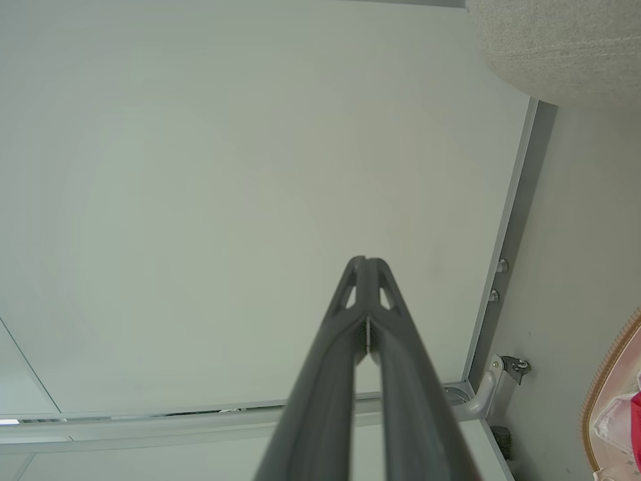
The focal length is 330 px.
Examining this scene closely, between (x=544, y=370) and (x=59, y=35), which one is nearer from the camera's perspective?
(x=59, y=35)

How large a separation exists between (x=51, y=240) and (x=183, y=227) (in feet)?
0.866

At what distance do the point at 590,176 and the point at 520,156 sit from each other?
13.7 cm

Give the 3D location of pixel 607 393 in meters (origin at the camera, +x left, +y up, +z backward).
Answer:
(-0.360, -0.193, -0.368)

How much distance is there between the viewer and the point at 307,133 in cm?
61.9

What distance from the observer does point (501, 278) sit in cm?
84.2

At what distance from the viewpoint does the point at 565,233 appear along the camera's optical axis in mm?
601

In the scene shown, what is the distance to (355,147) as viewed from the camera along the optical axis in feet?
2.070

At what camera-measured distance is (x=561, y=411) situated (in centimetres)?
62.0

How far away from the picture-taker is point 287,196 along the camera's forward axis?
673 mm

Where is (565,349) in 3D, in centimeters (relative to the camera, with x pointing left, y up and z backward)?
(-49.5, -22.2, -60.6)

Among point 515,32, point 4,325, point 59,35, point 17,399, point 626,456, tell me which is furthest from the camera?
point 17,399

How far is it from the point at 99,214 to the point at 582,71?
30.43 inches

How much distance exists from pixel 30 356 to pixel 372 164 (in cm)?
94.0

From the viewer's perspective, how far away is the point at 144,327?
81.5 centimetres

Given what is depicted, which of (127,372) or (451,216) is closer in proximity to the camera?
(451,216)

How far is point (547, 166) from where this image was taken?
649mm

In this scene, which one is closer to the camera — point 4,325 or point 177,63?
point 177,63

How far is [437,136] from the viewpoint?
2.033 ft

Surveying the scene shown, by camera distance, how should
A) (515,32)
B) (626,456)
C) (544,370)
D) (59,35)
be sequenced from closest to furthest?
(515,32) < (626,456) < (59,35) < (544,370)

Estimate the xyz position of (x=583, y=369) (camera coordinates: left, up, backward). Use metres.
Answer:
(-0.497, -0.245, -0.563)

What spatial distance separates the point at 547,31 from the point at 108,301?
893 mm

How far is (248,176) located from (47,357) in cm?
69.8
